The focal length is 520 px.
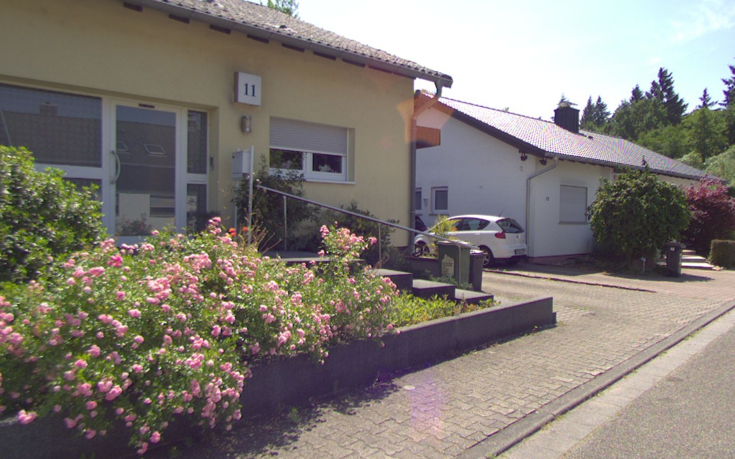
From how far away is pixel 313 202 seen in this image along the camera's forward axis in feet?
29.1

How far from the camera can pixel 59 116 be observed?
6900mm

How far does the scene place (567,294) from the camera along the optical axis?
1064 centimetres

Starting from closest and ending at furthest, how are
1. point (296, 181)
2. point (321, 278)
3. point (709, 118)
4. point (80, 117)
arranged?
point (321, 278), point (80, 117), point (296, 181), point (709, 118)

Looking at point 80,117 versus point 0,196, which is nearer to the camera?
point 0,196

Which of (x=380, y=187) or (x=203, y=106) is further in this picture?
(x=380, y=187)

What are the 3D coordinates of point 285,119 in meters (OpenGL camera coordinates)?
(-1.36, 1.76, -8.69)

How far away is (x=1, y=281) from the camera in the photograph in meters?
3.61

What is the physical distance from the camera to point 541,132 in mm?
19963

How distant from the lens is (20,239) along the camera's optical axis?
3838 millimetres

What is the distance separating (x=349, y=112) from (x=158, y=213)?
3623 mm

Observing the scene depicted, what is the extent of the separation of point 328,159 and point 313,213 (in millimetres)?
3179

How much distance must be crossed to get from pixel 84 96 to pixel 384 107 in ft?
16.2

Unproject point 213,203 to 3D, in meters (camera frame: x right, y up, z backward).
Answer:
(-2.32, 0.38, -7.98)

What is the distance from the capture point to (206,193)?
8.05 m

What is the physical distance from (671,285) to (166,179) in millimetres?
11322

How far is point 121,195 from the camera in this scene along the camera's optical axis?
289 inches

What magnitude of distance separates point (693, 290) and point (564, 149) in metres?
7.09

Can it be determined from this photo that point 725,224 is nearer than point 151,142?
No

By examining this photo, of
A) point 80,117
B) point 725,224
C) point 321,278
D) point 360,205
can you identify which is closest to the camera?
point 321,278

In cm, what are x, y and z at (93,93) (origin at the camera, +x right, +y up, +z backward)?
(-368, 176, -712)

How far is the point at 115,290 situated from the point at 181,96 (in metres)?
4.77

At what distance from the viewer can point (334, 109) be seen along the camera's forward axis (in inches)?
358
